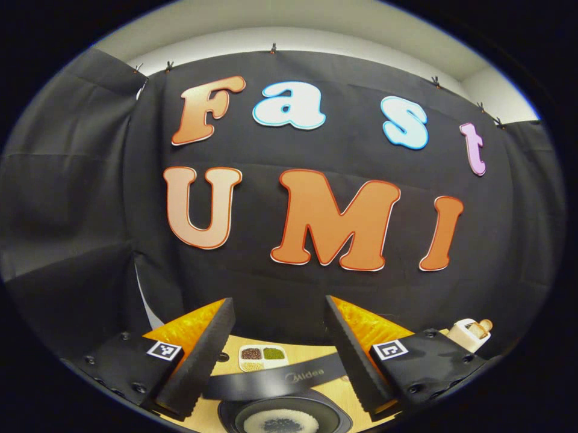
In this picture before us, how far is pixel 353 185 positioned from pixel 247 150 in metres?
0.345

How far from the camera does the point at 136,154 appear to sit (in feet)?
1.908

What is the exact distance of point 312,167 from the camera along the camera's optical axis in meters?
0.545

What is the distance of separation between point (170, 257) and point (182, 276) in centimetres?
10.8

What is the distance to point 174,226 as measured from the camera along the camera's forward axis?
626 mm

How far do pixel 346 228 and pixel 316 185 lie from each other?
0.168m

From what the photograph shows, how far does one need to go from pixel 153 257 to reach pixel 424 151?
1163mm

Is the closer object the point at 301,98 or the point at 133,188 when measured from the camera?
the point at 301,98

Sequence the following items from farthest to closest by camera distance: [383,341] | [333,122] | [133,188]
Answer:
1. [133,188]
2. [333,122]
3. [383,341]

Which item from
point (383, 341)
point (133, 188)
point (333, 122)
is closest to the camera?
point (383, 341)

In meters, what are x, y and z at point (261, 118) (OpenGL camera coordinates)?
(-0.086, 0.362, -0.547)

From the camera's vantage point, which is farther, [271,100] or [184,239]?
[184,239]

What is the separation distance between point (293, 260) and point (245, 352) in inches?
16.47

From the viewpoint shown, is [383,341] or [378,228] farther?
[378,228]

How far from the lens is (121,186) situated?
1.847ft

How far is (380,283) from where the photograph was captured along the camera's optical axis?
55.2 centimetres

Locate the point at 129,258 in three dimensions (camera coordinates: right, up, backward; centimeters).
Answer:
(-68.2, -20.7, -59.6)

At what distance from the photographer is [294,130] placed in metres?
0.542

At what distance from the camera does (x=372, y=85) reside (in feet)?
1.683

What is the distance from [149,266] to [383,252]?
0.933m

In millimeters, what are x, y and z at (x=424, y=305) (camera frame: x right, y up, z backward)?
(549, -397, -544)

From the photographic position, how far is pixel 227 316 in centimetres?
12.6

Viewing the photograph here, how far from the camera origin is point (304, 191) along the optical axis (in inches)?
21.56
